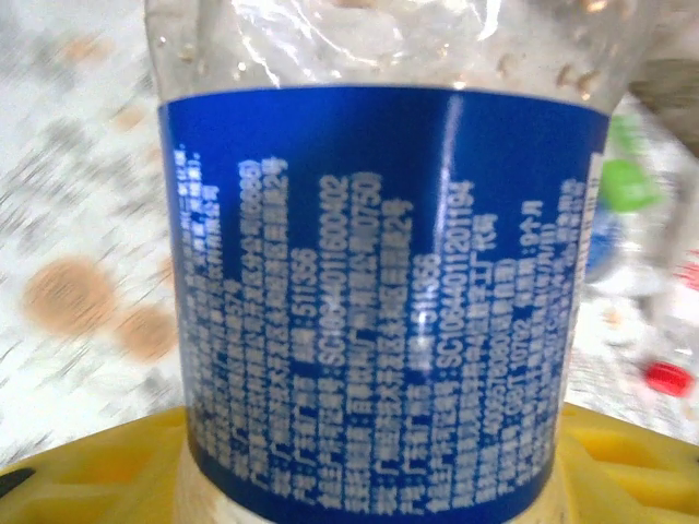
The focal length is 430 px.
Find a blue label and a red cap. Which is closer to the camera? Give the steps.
Blue label: pixel (379, 257), depth ≈ 5.1 cm
Red cap: pixel (668, 379), depth ≈ 33.5 cm
Depths: 5.1 < 33.5
Closer to the camera: blue label
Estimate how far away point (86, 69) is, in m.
0.238
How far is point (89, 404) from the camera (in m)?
0.206
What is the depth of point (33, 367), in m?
0.201
